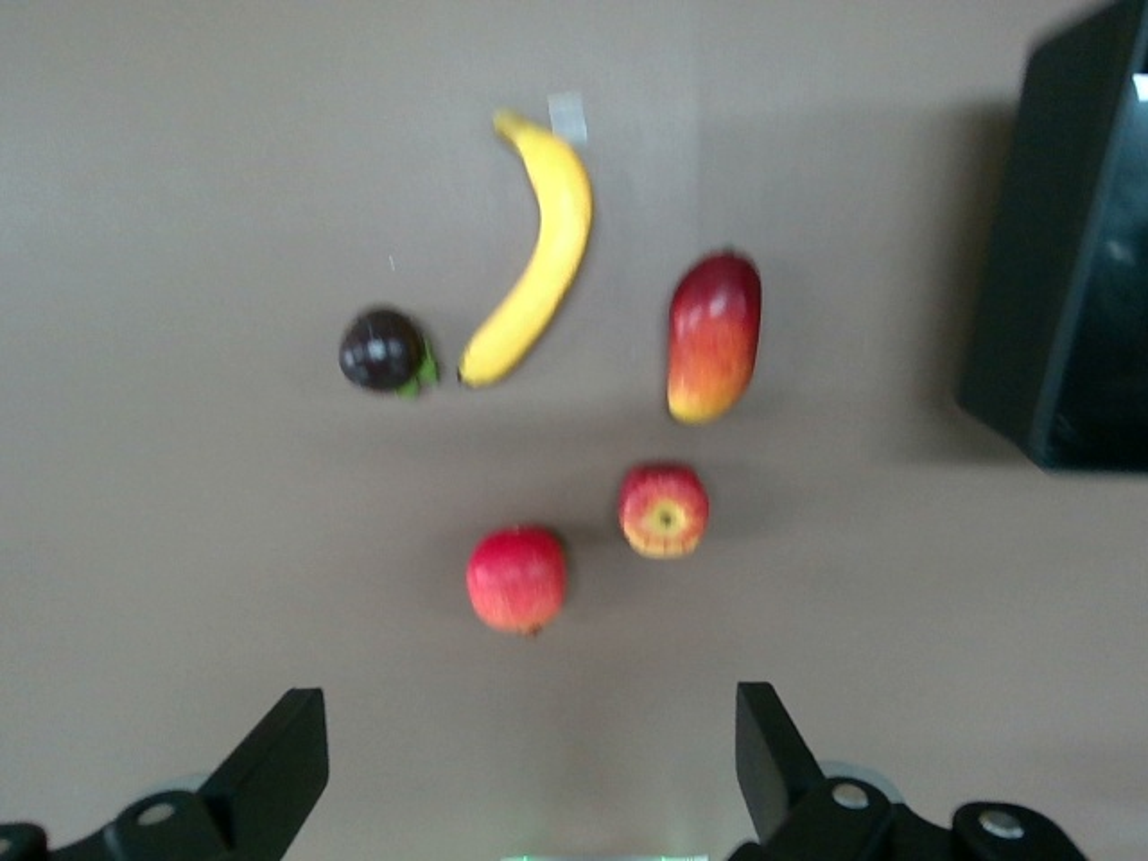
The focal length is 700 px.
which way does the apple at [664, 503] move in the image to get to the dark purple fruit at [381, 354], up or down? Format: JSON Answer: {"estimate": "up"}
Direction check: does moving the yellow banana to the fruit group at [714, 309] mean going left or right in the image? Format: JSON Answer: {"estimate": "right"}
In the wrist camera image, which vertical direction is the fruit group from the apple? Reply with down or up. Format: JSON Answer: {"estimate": "up"}
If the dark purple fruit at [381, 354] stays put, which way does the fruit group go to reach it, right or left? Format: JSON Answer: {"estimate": "left"}
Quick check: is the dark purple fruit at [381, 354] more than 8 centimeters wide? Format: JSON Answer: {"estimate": false}
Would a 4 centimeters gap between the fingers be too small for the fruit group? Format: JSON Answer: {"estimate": true}
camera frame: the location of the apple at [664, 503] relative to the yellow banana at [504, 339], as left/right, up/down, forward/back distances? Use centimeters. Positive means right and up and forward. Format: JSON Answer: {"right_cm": 11.4, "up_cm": -11.6, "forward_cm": 0.5}
